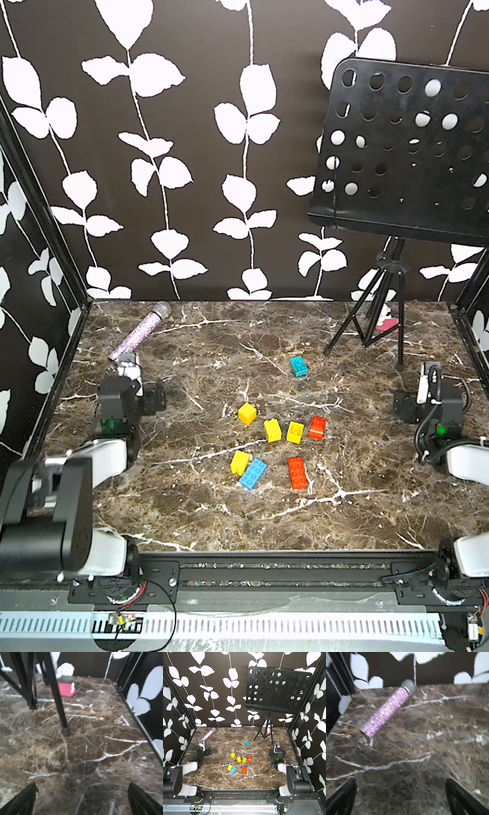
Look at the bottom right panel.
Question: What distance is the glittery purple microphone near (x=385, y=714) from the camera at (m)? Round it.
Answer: 0.24 meters

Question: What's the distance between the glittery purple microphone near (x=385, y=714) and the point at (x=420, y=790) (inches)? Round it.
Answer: 7 inches

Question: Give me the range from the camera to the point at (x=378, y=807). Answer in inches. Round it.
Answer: 6 inches

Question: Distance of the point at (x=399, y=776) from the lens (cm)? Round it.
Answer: 18 centimeters

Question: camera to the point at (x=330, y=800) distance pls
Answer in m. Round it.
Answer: 0.06 meters

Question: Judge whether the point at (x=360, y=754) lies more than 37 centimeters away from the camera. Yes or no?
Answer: No

